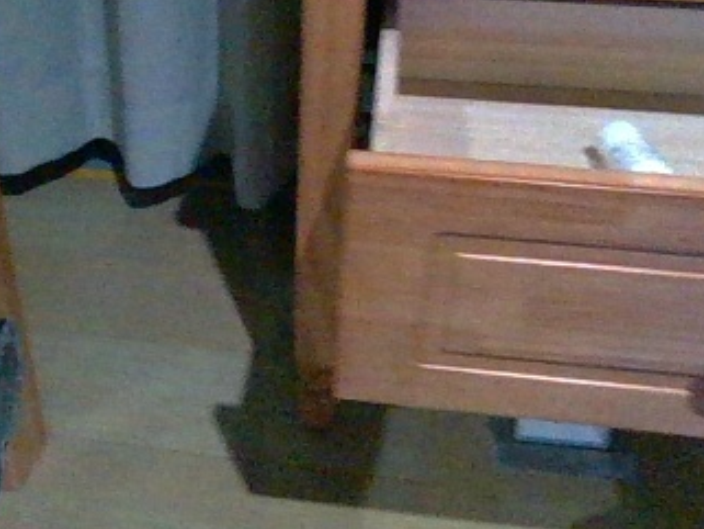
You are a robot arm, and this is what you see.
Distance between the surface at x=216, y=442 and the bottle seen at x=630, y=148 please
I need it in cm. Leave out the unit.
41.1
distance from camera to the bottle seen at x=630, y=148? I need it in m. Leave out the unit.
0.513
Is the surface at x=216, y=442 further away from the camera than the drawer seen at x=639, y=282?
yes
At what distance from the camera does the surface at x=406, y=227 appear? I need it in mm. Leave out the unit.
404
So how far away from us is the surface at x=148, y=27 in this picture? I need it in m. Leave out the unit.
0.862
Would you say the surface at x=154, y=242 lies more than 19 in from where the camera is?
yes
